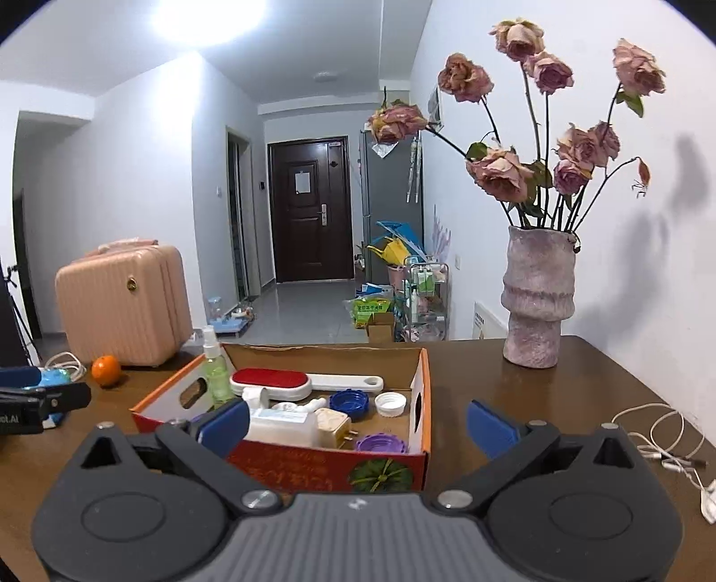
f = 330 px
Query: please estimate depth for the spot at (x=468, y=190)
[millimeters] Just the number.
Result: 1518
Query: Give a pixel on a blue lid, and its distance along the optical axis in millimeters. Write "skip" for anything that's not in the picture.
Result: (x=349, y=403), 432 millimeters
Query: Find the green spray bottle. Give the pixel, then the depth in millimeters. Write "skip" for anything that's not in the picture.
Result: (x=215, y=372), 405 millimeters
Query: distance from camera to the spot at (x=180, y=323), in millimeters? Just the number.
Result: 612
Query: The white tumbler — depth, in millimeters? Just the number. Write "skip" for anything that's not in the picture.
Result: skip
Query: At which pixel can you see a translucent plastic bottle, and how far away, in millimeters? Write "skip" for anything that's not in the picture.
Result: (x=280, y=427), 310 millimeters
